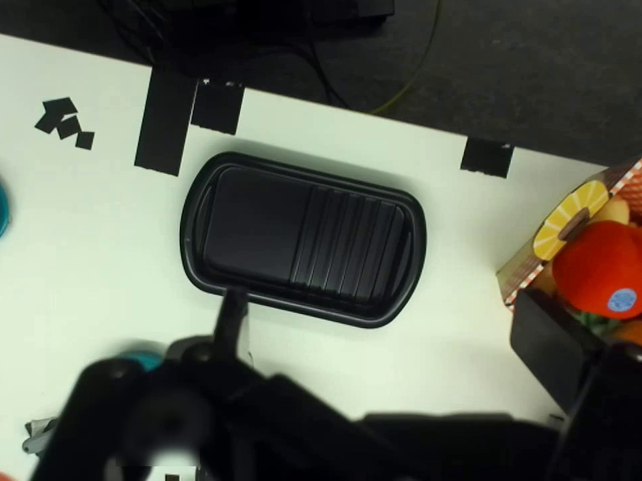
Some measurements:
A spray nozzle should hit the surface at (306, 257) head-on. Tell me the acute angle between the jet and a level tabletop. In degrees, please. 88
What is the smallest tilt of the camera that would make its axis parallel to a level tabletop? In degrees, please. 80
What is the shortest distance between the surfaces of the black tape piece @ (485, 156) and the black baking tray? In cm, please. 6
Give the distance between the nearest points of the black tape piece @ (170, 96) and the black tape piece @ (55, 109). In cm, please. 7
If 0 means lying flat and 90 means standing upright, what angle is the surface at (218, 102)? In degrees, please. 2
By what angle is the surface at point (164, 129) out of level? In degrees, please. 0
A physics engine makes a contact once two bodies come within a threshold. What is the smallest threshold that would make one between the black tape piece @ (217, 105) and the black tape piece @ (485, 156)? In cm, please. 24
